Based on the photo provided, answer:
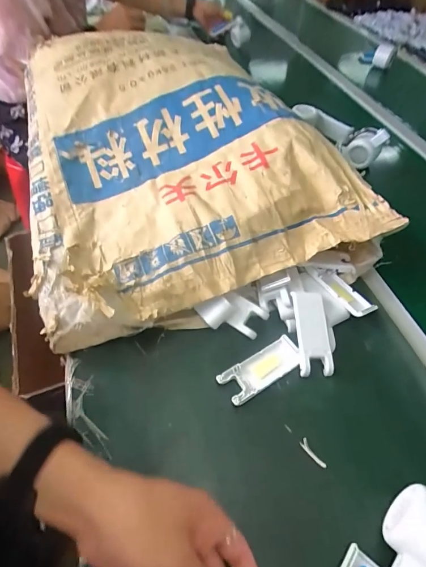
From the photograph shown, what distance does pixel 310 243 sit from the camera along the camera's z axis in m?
0.46

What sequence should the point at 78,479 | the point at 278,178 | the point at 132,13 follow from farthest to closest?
the point at 132,13
the point at 278,178
the point at 78,479

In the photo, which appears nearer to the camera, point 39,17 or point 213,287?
point 213,287

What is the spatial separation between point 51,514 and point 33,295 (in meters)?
0.25

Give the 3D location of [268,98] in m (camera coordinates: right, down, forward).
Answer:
(0.090, -0.303, 0.574)

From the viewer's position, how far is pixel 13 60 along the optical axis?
3.027 feet

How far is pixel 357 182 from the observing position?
490mm

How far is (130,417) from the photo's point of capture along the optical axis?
372 millimetres

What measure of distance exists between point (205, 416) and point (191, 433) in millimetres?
22

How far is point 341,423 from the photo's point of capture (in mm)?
382

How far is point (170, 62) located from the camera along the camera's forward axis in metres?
0.67

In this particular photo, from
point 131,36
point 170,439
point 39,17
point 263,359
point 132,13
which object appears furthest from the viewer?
point 132,13

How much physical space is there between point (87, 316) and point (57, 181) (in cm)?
26.1

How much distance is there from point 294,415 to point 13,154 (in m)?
1.23

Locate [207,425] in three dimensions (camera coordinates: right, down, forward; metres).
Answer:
(-0.006, 0.150, 0.371)

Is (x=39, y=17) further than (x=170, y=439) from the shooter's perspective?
Yes

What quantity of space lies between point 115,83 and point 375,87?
0.98 metres

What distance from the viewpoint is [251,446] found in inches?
14.21

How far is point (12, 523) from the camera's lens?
40.4 cm

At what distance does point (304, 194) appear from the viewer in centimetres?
46.8

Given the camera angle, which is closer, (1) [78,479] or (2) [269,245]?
(1) [78,479]

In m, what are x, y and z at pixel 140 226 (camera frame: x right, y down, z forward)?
(-0.101, -0.080, 0.489)

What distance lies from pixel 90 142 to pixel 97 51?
0.926 ft
